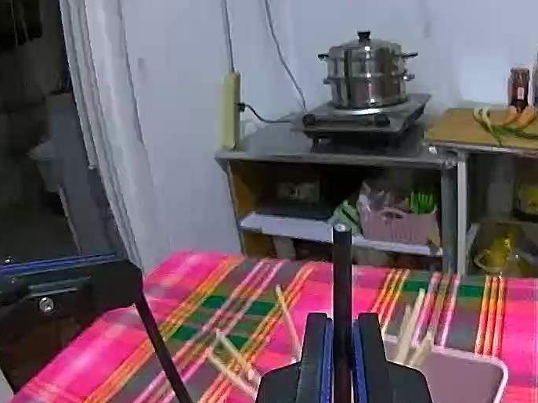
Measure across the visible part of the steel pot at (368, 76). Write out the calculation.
Actual span ≈ 22.9 cm
Edge pixels: (328, 70), (406, 70)
Span in the image = 406 − 328 = 78 px
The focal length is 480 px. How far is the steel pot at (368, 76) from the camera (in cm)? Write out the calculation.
Depth = focal length × actual span / span in the image = 480 × 22.9 / 78 = 140.9 cm
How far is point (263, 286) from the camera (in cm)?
69.6
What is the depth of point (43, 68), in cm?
256.8
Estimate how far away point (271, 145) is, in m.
1.461
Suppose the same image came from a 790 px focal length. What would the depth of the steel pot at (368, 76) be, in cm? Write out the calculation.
Depth = focal length × actual span / span in the image = 790 × 22.9 / 78 = 231.9 cm
